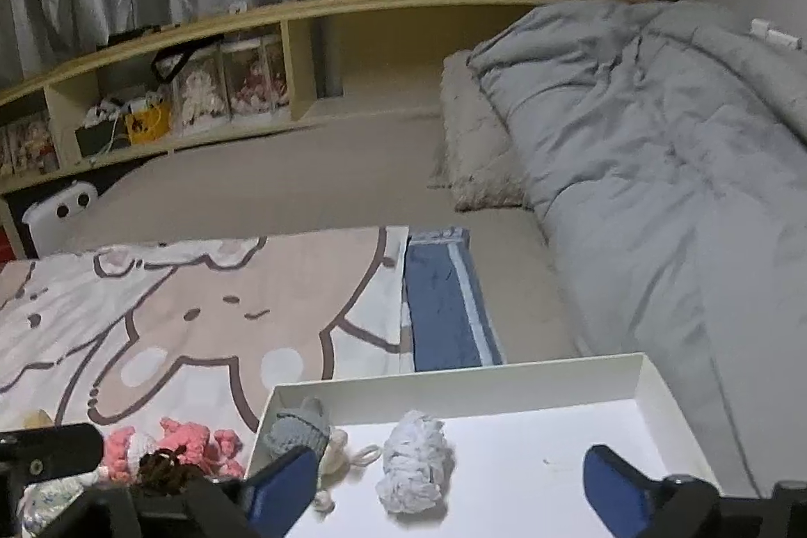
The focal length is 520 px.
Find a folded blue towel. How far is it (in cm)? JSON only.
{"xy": [444, 302], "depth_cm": 56.9}
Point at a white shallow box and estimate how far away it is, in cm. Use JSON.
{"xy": [464, 382], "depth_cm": 41.9}
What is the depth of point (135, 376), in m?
0.478
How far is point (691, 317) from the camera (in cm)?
40.8
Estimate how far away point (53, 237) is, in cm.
99.1
